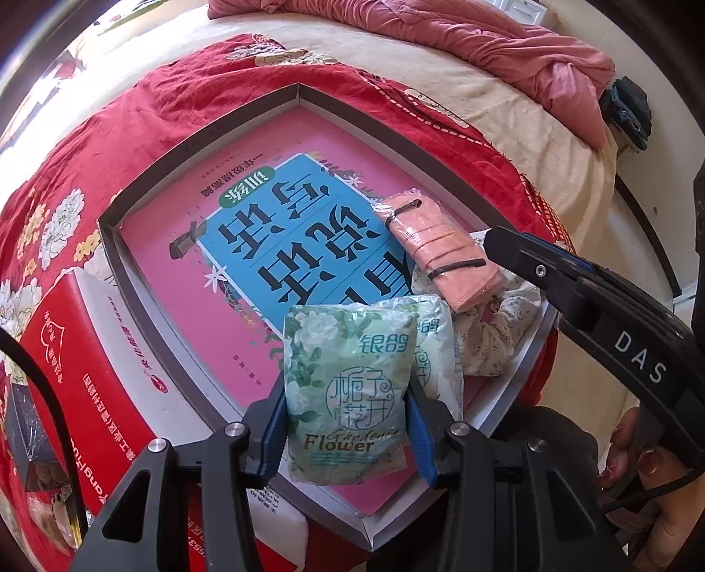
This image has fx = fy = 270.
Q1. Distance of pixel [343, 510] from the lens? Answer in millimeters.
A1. 129 millimeters or so.

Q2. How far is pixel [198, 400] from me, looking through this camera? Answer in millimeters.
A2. That's 124 millimeters.

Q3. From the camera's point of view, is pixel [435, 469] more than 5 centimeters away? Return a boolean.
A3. true

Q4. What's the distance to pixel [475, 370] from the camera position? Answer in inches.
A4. The depth is 5.6 inches.

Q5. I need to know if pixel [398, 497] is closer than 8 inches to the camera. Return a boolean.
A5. true

